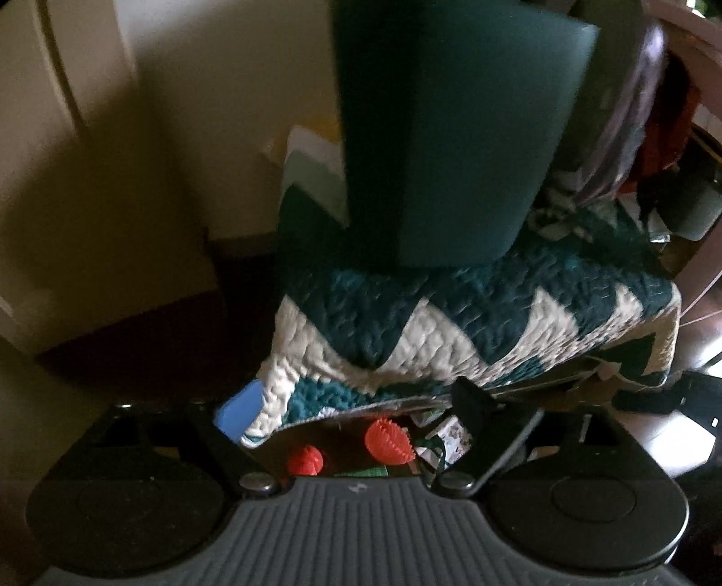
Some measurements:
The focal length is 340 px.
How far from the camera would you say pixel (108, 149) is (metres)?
0.448 metres.

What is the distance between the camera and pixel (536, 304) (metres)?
0.352 metres.

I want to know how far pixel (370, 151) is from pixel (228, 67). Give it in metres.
0.450 metres.

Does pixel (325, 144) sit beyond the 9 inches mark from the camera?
Yes.

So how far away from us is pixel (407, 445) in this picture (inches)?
21.9 inches.

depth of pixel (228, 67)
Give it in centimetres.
48.7 centimetres.

